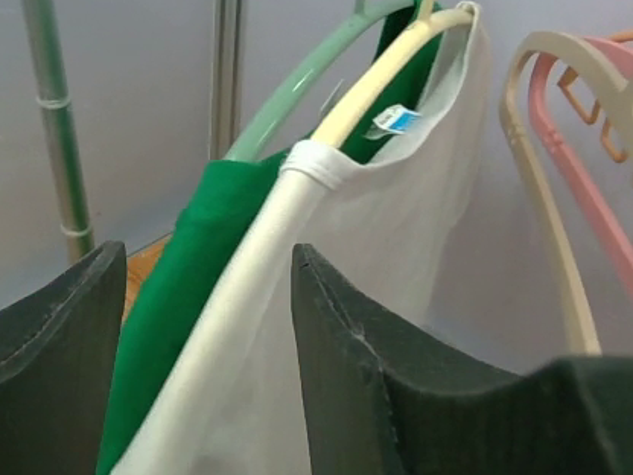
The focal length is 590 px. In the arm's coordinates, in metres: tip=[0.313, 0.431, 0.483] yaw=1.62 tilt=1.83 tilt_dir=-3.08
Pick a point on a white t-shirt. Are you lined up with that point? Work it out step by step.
White t-shirt: at (212, 474)
Spot straight below the gripper: (202, 409)
Offset right in the image: about 0.004 m
Offset up in the image: about -0.002 m
Image right, in the arm's axes = (cos(yaw), sin(yaw)) = (cos(1.62), sin(1.62)) = (-0.049, 0.999)
Image up, in the arm's axes = (-sin(yaw), cos(yaw)) = (-0.999, -0.049)
Move = offset right * image right + offset up * image up = 0.004 * (-0.049, 0.999) + (-0.002) * (-0.999, -0.049) = (0.002, 0.004) m
New position = tip + move = (0.313, 0.431) + (0.002, 0.004) = (0.315, 0.435) m
Distance to move = sqrt(0.002^2 + 0.004^2) = 0.004 m
Lined up (within 0.02 m)? 0.004 < 0.02, so yes
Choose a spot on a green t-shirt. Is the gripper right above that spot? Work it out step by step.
Green t-shirt: at (218, 215)
Spot straight below the gripper: (202, 409)
Offset right in the image: about 0.003 m
Offset up in the image: about 0.060 m
Image right, in the arm's axes = (cos(yaw), sin(yaw)) = (cos(1.62), sin(1.62)) = (-0.049, 0.999)
Image up, in the arm's axes = (-sin(yaw), cos(yaw)) = (-0.999, -0.049)
Move = offset right * image right + offset up * image up = 0.003 * (-0.049, 0.999) + 0.060 * (-0.999, -0.049) = (-0.060, 0.000) m
New position = tip + move = (0.313, 0.431) + (-0.060, 0.000) = (0.253, 0.431) m
Distance to move = sqrt((-0.060)^2 + 0.000^2) = 0.060 m
Lined up (within 0.02 m)? 0.060 >= 0.02, so no
